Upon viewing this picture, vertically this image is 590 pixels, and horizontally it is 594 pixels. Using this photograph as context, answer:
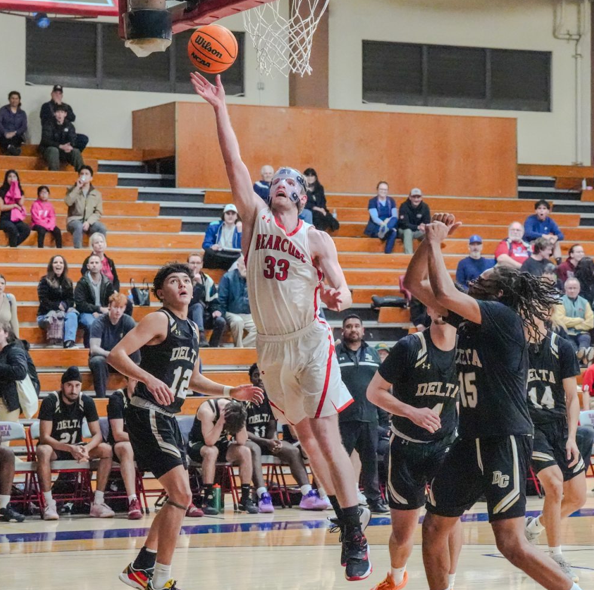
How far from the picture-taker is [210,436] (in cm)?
1170

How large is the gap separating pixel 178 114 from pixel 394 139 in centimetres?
411

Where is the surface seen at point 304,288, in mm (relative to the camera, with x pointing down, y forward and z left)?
(-34, 6211, -40)

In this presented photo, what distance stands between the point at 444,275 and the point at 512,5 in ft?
65.6

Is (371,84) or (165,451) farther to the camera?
(371,84)

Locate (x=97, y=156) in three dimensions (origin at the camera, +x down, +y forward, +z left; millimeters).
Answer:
(-2422, 20266, 3489)

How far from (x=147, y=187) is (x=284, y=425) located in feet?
27.0

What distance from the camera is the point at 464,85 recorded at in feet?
77.2

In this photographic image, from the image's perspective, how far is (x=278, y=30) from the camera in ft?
51.4

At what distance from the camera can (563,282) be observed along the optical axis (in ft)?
54.9

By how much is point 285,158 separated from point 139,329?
13.9 metres

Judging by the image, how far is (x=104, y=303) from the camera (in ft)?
46.2

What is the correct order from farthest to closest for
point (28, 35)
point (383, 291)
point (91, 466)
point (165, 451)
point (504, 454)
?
point (28, 35), point (383, 291), point (91, 466), point (165, 451), point (504, 454)

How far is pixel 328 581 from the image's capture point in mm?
7500

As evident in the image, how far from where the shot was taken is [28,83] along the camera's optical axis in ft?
68.0

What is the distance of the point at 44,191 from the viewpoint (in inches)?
642

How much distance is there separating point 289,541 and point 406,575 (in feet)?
10.00

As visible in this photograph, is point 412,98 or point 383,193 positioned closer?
point 383,193

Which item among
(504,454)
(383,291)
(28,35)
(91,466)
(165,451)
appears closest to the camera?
(504,454)

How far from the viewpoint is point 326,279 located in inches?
251

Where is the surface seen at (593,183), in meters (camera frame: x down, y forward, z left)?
(-2.23, 23.04, -5.92)

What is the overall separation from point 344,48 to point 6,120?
702 cm
